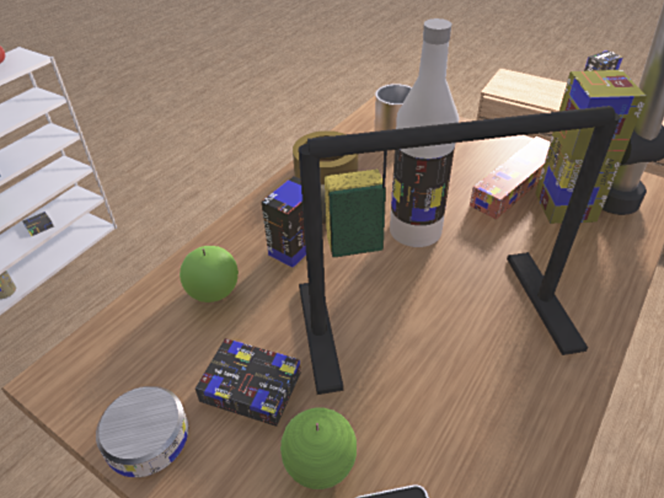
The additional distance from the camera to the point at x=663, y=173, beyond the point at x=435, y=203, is 1.104 m.
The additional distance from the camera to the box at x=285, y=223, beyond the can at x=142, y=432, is 0.153 m.
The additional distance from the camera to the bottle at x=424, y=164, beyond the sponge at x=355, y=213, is 0.136 m.
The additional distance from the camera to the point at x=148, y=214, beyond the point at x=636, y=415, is 0.684 m.
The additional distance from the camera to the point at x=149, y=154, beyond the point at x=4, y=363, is 0.831 m.
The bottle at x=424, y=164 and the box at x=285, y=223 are 0.189 m apart.
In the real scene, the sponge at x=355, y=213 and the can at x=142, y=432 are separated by 0.299 m, point to point.
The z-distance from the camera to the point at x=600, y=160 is 0.537 m.
